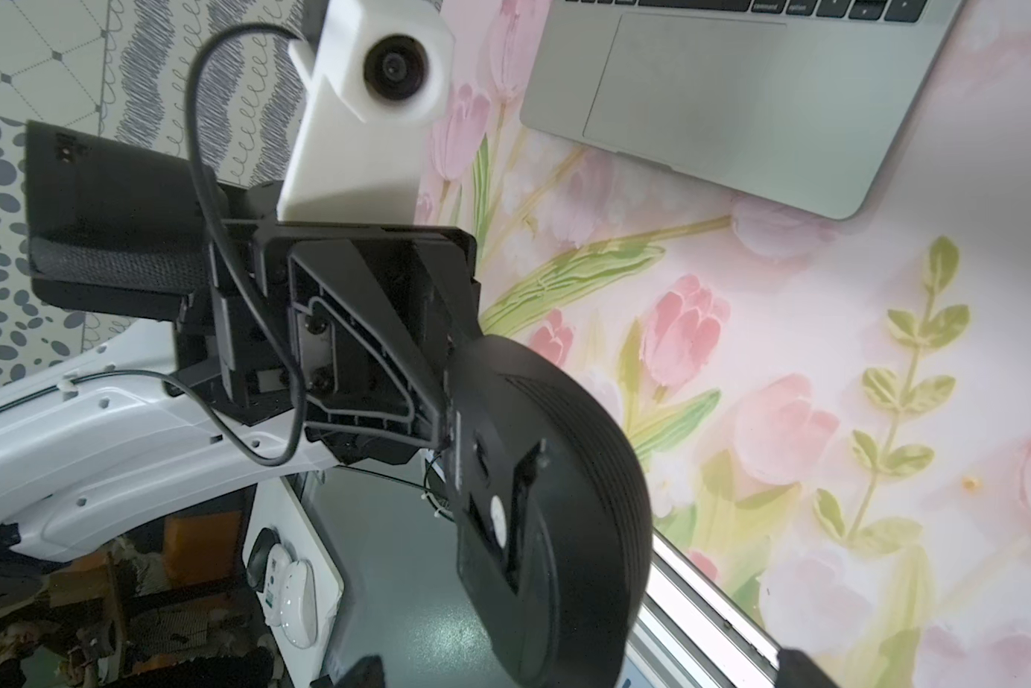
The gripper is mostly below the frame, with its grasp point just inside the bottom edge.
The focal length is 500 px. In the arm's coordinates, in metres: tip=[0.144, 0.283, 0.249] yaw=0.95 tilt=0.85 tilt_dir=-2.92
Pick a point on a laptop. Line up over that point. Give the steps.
Laptop: at (744, 73)
Where the gripper would land: (579, 682)
Gap right in the image ≈ -0.056 m, ignoring height (the point only appears right of the landing spot because of the viewpoint)
Gap up in the image ≈ 0.255 m
Image right, in the arm's axes = (cos(yaw), sin(yaw)) = (cos(0.95), sin(0.95)) = (0.582, 0.813)
Image up, in the arm's axes = (-sin(yaw), cos(yaw)) = (-0.813, 0.582)
Move = gap right · image right + gap up · image up = -0.056 · (0.582, 0.813) + 0.255 · (-0.813, 0.582) = (-0.240, 0.103) m
New position = tip + move = (0.144, 0.283) + (-0.240, 0.103) = (-0.096, 0.386) m
Length of the move = √((-0.240)² + 0.103²) = 0.261 m
Lined up already (within 0.02 m)? 0.261 ≥ 0.02, so no
